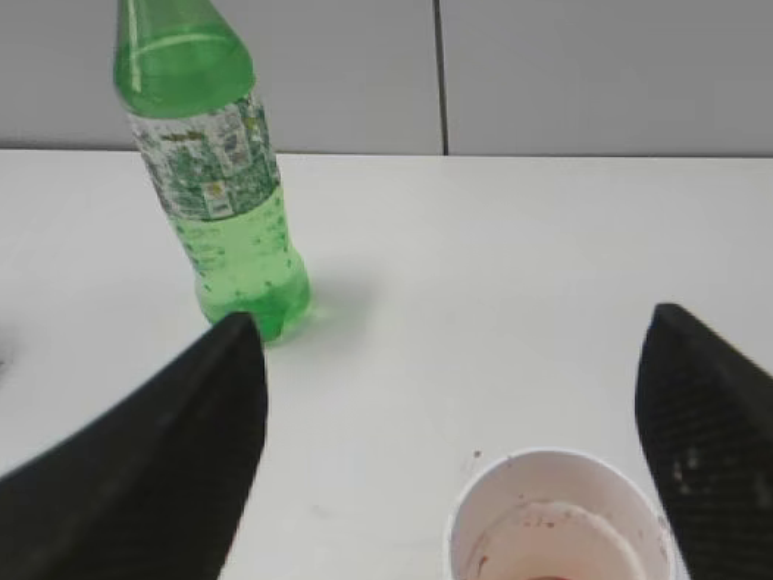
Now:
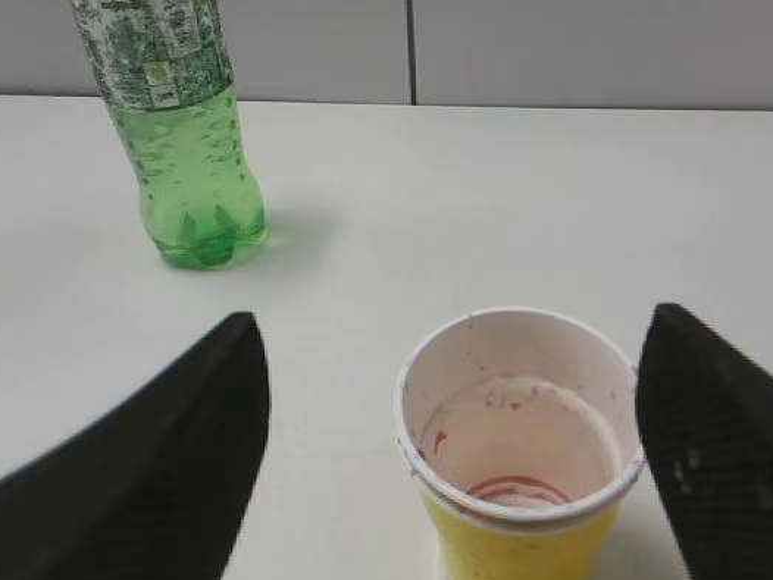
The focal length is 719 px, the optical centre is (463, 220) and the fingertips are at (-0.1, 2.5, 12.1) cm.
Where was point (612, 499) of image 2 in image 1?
out of view
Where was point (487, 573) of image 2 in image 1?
out of view
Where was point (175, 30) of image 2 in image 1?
[229, 152]
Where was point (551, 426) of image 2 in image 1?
[583, 542]
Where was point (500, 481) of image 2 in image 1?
out of view
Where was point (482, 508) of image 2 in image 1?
out of view
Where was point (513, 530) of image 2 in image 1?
out of view
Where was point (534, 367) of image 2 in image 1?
[567, 494]
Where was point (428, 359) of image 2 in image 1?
[472, 502]
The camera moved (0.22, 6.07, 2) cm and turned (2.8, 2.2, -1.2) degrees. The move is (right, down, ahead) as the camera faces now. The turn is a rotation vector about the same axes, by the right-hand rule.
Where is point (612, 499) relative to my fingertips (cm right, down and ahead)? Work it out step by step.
In image 1: out of view, so can't triangulate
Estimated depth ≈ 17.3 cm
Right of the camera = (x − centre x) × depth ÷ focal length = (612 − 463) × 17.3 ÷ 719 = 3.6 cm
Down from the camera = (y − centre y) × depth ÷ focal length = (499 − 220) × 17.3 ÷ 719 = 6.7 cm
From the fingertips = (right, down, depth) − fingertips = (3.6, 6.7, 17.3) − (-0.1, 2.5, 12.1) = (3.7, 4.2, 5.2) cm
Between the fingers? no
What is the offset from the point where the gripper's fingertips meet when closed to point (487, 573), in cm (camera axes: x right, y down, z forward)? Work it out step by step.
In image 1: out of view, so can't triangulate
Estimated depth ≈ 19.3 cm
Right of the camera = (x − centre x) × depth ÷ focal length = (487 − 463) × 19.3 ÷ 719 = 0.6 cm
Down from the camera = (y − centre y) × depth ÷ focal length = (573 − 220) × 19.3 ÷ 719 = 9.5 cm
From the fingertips = (right, down, depth) − fingertips = (0.6, 9.5, 19.3) − (-0.1, 2.5, 12.1) = (0.7, 7.0, 7.2) cm
Between the fingers? no
